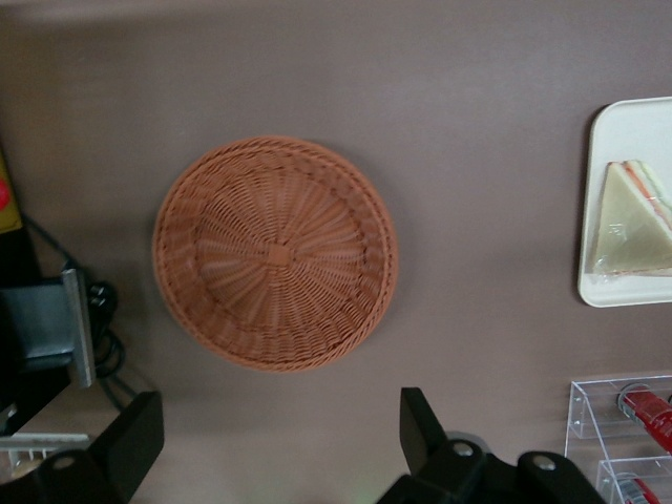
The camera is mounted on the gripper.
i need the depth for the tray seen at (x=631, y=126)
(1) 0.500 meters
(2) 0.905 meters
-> 1
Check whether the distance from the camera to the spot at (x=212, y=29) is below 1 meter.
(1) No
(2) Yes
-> 2
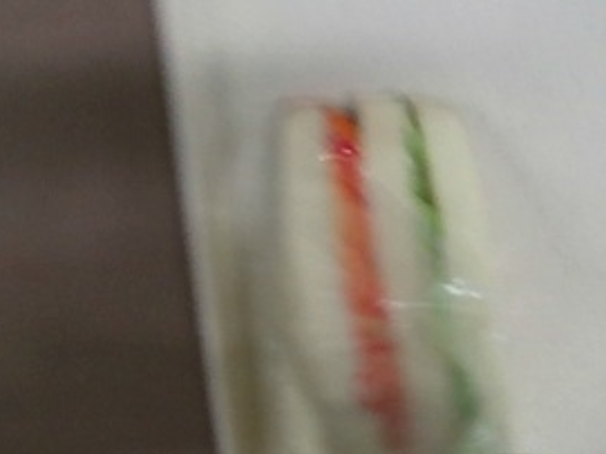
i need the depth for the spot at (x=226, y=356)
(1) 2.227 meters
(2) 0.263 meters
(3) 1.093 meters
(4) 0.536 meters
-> 2
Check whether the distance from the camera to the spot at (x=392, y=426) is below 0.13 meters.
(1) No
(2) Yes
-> 1
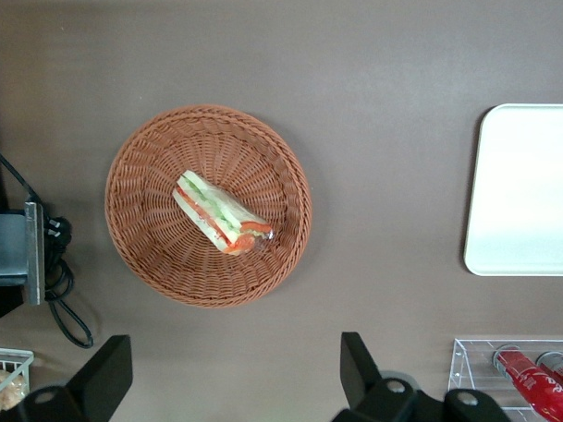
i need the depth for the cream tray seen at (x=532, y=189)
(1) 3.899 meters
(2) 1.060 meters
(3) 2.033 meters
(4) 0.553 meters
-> 4
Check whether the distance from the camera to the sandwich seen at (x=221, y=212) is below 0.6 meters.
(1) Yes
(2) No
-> 1
